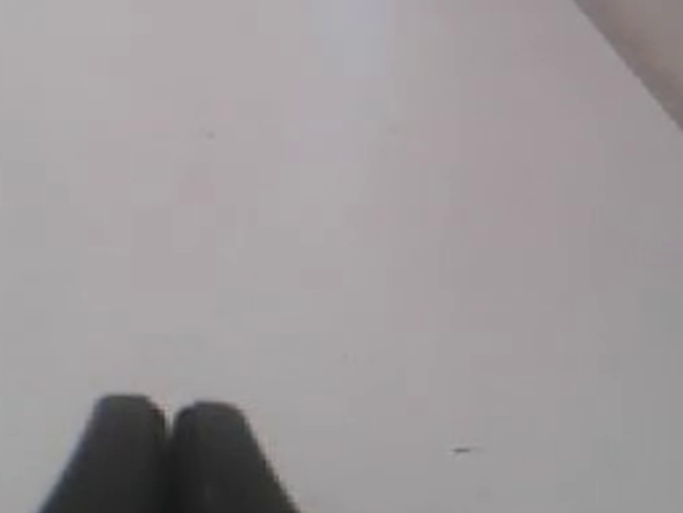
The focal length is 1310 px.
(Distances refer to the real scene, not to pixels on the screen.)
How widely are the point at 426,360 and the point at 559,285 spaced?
0.175ft

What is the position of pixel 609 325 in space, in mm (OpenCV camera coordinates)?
(72, 18, 374)

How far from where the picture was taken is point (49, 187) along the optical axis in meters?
0.392

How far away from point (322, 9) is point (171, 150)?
111mm

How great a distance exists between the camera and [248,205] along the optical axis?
1.302 feet

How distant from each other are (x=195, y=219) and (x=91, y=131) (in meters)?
0.056

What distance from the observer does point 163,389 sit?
334 millimetres

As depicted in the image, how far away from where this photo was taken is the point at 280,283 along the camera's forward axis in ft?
1.216

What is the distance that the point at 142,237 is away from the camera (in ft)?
1.243

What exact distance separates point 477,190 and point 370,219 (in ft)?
0.126

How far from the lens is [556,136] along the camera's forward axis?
44.5cm

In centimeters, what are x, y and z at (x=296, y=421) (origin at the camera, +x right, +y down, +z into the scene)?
(-1.2, 4.1, 33.2)

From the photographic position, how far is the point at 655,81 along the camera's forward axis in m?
0.501

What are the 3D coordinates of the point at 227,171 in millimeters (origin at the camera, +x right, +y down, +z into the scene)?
(-36, -27, 410)

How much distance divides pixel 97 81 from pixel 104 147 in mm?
41

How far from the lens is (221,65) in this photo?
458 millimetres

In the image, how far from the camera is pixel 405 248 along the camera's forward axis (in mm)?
390
